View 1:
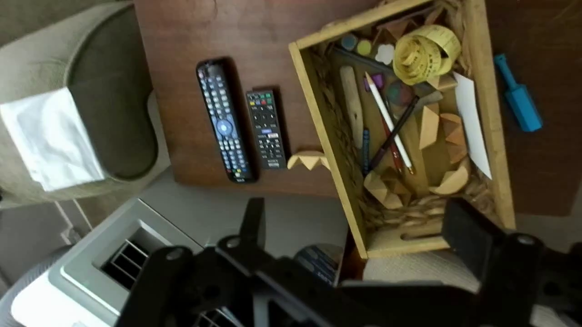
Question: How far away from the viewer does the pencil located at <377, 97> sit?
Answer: 18.6 inches

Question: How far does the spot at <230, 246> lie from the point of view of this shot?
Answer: 4.4 inches

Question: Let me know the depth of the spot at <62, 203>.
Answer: 65.3 inches

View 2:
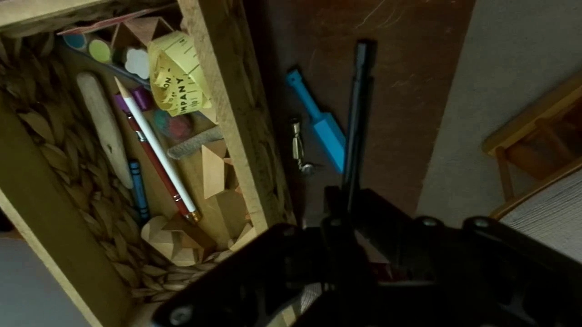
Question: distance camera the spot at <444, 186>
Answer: 41.9 inches

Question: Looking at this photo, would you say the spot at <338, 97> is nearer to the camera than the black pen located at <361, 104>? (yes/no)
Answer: No

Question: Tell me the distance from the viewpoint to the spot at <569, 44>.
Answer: 32.2 inches

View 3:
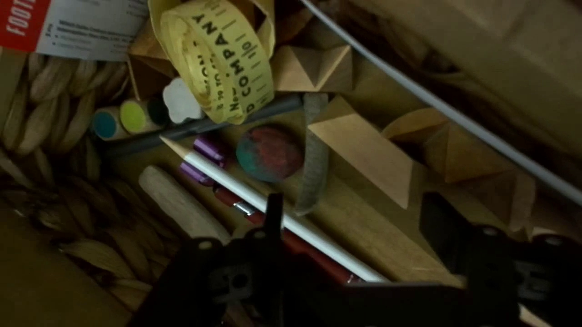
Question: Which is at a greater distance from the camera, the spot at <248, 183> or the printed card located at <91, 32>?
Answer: The spot at <248, 183>

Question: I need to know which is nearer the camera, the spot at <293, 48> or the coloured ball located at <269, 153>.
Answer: The spot at <293, 48>

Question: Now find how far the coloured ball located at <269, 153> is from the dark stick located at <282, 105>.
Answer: 1.0 inches

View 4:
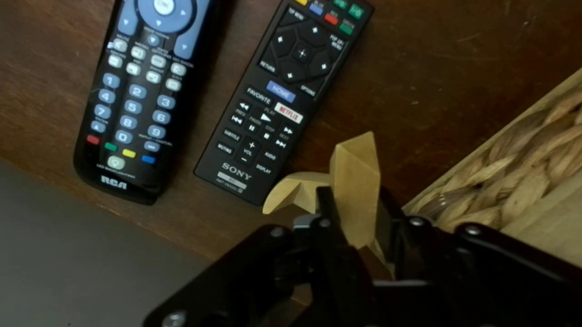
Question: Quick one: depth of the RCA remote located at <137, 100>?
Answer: 6.8 inches

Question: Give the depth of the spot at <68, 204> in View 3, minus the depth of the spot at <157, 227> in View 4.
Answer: -1.7 inches

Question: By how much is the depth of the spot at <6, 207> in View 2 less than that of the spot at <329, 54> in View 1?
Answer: 8.4 inches

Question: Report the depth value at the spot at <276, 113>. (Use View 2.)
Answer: 13.3 inches

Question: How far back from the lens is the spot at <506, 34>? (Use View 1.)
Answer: 16.8 inches

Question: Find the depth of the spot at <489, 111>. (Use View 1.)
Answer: 14.2 inches

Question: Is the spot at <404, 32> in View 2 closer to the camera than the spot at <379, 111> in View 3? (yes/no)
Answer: No

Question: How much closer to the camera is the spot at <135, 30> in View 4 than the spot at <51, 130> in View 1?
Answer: 13.9 inches

